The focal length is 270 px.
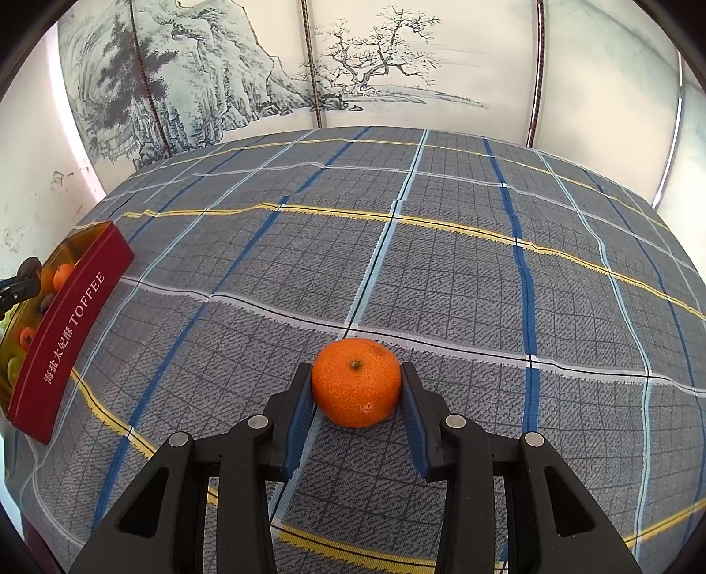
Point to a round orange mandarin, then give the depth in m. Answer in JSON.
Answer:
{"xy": [356, 382], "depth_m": 0.100}

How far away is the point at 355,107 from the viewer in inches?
19.82

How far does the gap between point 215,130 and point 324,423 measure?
0.777 m

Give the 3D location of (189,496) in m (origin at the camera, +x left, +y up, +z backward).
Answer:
(0.043, -0.051, -0.046)

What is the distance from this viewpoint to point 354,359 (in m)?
0.106

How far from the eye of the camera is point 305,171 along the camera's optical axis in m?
0.295

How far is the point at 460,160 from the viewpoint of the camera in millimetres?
299

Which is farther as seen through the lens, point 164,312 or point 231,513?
point 164,312

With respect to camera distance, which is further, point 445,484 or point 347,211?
point 347,211

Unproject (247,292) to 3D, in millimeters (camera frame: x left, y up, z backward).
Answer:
(71, 4, -173)

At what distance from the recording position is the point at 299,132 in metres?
0.438

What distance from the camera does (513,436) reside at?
0.101m

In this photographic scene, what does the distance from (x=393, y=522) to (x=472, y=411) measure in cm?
6.3

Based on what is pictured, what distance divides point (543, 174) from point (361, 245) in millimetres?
310

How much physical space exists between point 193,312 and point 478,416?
0.602 feet

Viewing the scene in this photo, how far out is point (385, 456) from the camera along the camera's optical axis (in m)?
0.104

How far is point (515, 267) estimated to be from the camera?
169 mm

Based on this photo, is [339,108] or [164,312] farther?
[339,108]
